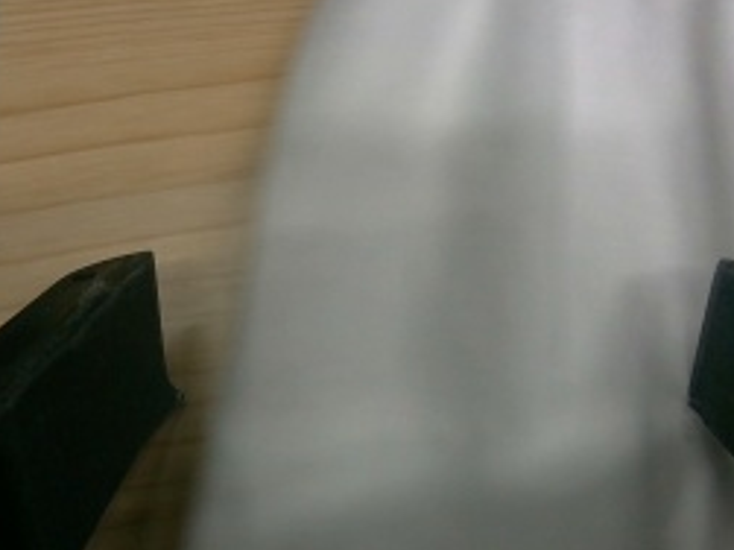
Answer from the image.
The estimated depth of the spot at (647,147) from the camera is 0.118 meters.
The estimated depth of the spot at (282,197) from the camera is 0.114 meters.
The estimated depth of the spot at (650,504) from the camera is 0.093 meters.
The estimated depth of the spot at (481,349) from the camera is 0.103 meters.
